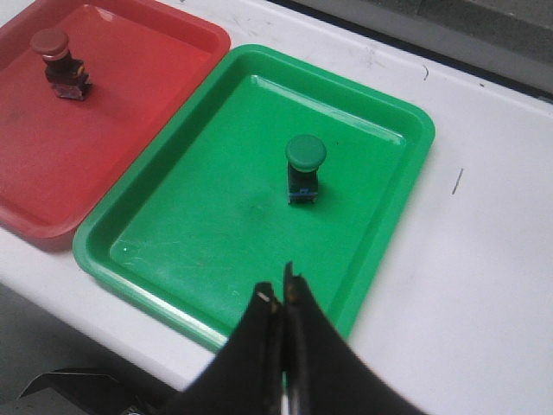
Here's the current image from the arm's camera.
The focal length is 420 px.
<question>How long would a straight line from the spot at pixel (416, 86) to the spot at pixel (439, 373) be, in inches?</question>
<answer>About 13.3 inches, straight-line.</answer>
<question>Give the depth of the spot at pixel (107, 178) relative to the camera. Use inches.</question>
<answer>16.7 inches from the camera.</answer>
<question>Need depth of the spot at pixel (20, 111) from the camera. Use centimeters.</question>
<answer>The spot at pixel (20, 111) sits about 49.2 centimeters away.</answer>
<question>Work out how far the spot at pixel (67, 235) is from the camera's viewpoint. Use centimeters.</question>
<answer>Approximately 39.7 centimeters.</answer>
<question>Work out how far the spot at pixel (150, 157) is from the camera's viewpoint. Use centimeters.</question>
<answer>44.0 centimeters, roughly.</answer>
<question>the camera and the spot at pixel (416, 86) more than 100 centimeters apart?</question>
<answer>Nope.</answer>
